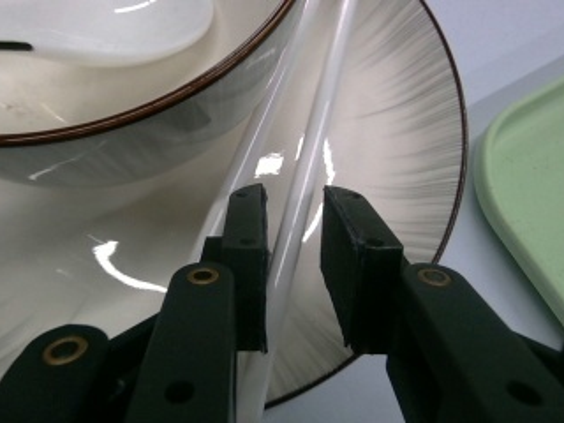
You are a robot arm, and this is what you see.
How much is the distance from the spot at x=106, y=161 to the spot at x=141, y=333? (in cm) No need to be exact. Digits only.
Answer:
4
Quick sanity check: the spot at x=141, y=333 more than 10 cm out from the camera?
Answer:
No
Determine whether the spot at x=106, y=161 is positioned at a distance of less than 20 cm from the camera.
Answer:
Yes
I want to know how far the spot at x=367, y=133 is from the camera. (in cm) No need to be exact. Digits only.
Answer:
15
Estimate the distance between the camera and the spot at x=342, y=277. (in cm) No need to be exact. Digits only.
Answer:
8
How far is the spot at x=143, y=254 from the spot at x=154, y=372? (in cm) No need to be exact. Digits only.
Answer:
9
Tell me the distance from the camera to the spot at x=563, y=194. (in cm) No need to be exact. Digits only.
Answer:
15
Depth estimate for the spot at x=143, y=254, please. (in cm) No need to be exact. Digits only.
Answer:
13
